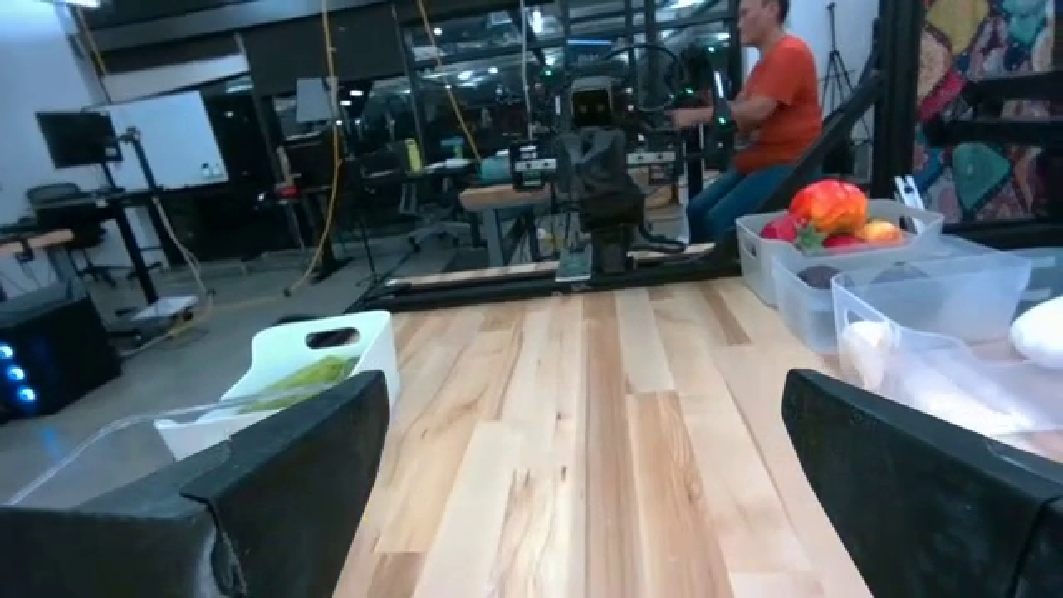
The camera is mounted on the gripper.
Before the grasp: does the orange-red toy tomato at [827, 201] fit within a 40mm grip aperture? (yes/no)
no
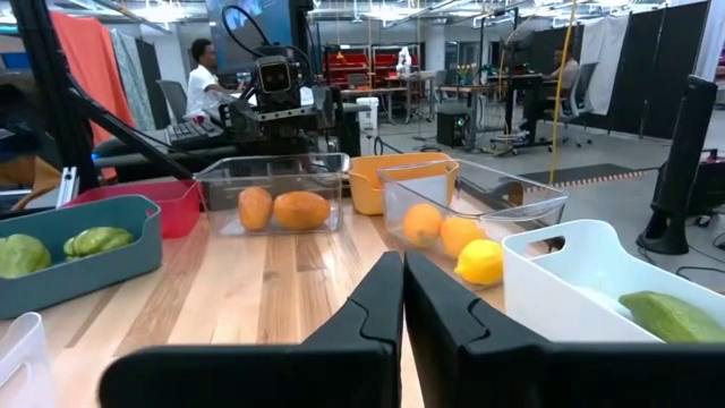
Before the grasp: does the fruit at [255, 198] fit within a 20mm grip aperture? (yes/no)
no
